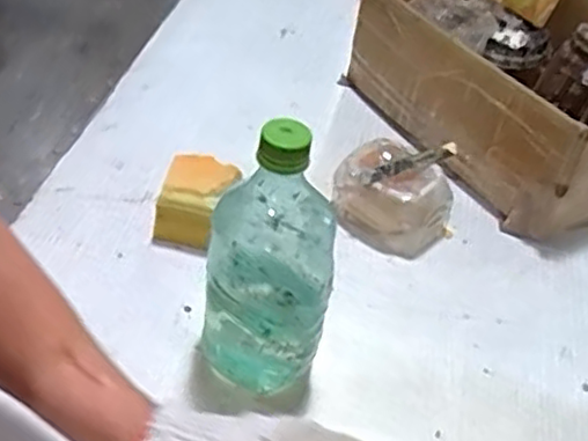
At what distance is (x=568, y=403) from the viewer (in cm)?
57.0

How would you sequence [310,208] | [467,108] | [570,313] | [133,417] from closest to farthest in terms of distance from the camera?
1. [133,417]
2. [310,208]
3. [570,313]
4. [467,108]

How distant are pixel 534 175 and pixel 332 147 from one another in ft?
0.804

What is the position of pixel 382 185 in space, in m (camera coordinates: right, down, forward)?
(0.075, -0.030, 0.642)

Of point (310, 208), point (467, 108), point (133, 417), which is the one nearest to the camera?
point (133, 417)

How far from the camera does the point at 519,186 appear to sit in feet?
2.232

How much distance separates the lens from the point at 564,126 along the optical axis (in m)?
0.628

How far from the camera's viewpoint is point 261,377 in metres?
0.519

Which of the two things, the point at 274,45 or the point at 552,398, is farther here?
the point at 274,45

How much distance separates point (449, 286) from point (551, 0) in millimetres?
399

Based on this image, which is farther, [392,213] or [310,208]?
[392,213]

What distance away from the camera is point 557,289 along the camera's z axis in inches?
25.63

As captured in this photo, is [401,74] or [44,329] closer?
[44,329]

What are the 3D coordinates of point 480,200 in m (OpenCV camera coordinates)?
(0.179, -0.019, 0.726)

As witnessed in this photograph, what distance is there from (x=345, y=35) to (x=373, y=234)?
408 millimetres

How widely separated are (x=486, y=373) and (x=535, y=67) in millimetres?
417

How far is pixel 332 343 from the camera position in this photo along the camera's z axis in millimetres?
581

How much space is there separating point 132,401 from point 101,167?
0.356 metres

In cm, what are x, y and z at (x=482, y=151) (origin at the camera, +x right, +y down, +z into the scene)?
(17.5, -6.5, 70.4)

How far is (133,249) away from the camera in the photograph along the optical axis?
63.5 cm

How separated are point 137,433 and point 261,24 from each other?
0.720 metres

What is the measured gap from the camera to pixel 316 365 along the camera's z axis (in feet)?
1.846

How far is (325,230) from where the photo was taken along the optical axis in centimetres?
48.9
